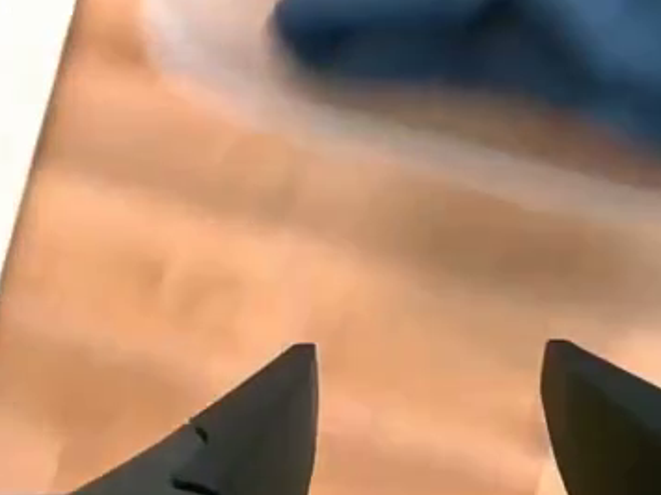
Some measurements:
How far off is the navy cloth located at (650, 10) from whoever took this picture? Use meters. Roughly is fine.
0.16 m
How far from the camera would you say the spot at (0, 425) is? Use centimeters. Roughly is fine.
23 cm
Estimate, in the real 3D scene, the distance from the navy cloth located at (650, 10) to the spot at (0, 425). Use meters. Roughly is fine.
0.26 m
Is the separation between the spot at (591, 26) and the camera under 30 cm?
yep
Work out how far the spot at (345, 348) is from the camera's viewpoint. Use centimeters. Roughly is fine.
21 cm
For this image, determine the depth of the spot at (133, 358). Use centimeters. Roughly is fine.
22 cm
